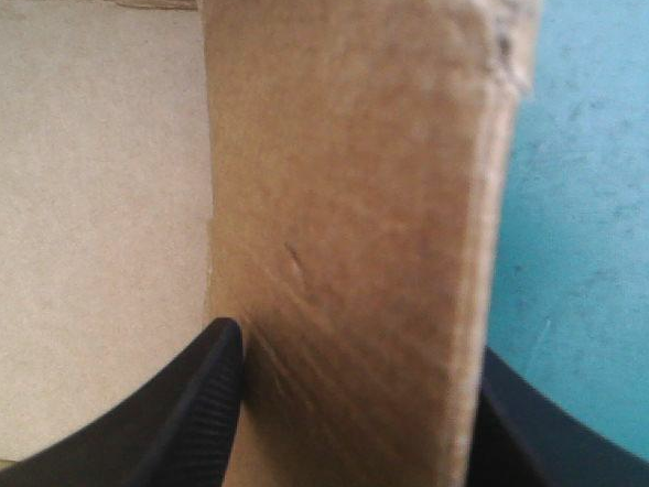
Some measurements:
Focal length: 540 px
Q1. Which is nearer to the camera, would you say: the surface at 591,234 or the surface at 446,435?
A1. The surface at 446,435

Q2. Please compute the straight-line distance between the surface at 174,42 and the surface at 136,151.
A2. 3.8cm

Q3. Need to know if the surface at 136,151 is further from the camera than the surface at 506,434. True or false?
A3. True

